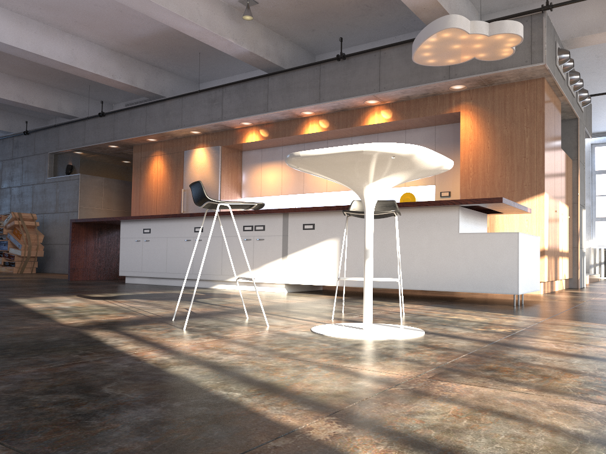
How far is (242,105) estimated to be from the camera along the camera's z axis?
28.5ft

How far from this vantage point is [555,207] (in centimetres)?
709

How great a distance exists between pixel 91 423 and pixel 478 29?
513 centimetres

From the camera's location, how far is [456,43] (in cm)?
543

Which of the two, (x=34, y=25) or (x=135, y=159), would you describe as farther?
(x=135, y=159)

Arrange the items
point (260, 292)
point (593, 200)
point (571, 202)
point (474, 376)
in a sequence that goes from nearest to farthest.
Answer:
point (474, 376) → point (260, 292) → point (571, 202) → point (593, 200)

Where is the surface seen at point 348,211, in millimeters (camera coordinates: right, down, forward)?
(154, -174, 3426)

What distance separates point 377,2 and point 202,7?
94.0 inches

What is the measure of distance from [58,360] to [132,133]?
9.12 m

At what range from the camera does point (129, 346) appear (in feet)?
7.49

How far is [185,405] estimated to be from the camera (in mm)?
1377

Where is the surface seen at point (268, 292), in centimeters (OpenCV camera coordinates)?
(-65, 63, 609)

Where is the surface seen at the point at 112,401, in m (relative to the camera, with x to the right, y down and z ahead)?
(-0.57, 0.44, 1.41)

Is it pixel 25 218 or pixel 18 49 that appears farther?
pixel 25 218

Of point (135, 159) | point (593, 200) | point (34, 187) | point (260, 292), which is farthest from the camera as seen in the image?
point (593, 200)

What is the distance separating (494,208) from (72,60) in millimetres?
7154

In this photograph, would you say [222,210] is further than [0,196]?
No

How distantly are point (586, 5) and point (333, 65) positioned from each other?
11.3 ft

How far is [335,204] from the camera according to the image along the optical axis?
29.9 ft

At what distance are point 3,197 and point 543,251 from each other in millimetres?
12519

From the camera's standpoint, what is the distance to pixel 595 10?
678 centimetres

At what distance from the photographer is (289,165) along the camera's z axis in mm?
2875

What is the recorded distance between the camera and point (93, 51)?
8808mm
